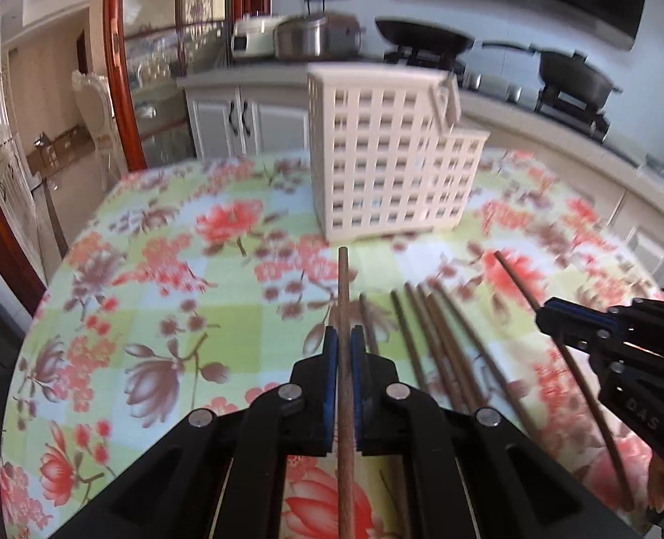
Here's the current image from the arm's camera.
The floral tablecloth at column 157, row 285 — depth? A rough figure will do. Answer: ~23 cm.
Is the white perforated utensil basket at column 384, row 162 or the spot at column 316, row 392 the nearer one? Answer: The spot at column 316, row 392.
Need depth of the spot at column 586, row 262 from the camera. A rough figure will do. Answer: ~25 cm.
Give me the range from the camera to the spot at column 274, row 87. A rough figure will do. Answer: ~72 cm.
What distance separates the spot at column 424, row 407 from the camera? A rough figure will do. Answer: ~7 cm.
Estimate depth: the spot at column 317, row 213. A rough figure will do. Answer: ~28 cm.
